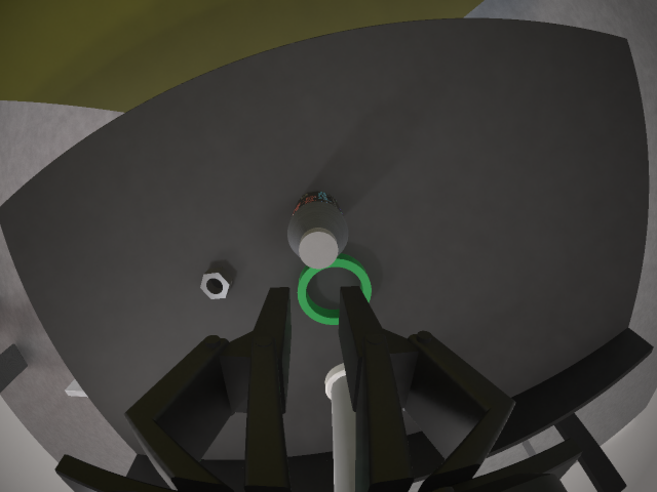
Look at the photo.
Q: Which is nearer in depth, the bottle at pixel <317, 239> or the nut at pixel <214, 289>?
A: bottle
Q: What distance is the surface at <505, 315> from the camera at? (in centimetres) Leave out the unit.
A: 43.9
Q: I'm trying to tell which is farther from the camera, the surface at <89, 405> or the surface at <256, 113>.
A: surface at <89, 405>
